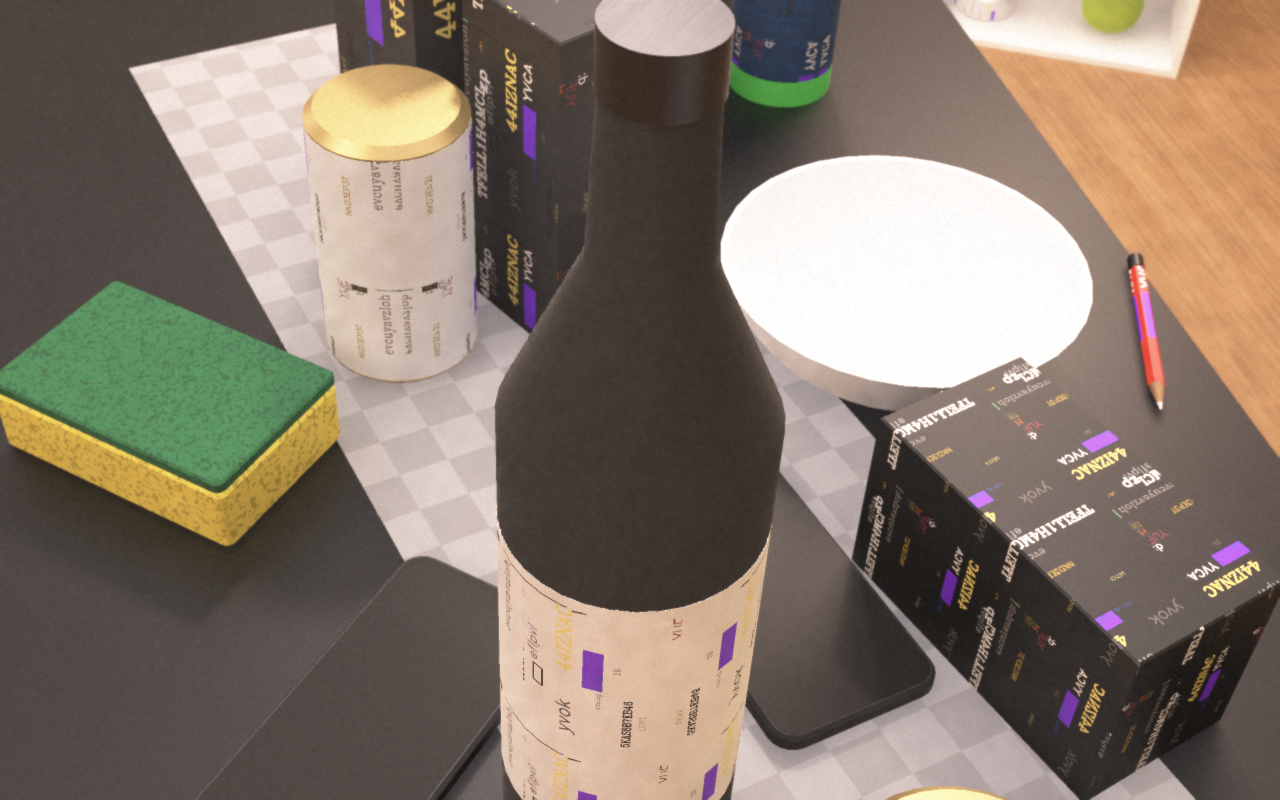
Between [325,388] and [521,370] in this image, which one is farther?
[325,388]

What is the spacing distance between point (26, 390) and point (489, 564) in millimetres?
194

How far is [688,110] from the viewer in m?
0.348

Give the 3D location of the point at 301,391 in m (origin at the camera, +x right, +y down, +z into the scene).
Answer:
(-0.133, -0.003, 0.644)

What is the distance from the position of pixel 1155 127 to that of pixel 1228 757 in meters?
1.656

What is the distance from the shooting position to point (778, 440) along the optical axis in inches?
16.46

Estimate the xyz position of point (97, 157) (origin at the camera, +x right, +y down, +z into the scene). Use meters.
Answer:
(-0.270, -0.121, 0.815)

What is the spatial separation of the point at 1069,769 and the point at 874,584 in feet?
0.348

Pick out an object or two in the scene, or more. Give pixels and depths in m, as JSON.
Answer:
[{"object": "bowl", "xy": [901, 277], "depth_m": 0.763}, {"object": "can", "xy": [393, 220], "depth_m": 0.640}]

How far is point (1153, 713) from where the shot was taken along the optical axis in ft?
1.790

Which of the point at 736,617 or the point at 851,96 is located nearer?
the point at 736,617

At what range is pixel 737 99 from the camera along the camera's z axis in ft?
2.887

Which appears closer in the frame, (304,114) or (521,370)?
(521,370)

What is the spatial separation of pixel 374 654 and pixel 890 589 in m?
0.195

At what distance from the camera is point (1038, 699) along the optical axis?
564 mm

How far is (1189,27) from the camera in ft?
7.016

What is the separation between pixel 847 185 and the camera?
761mm

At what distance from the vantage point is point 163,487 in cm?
62.5
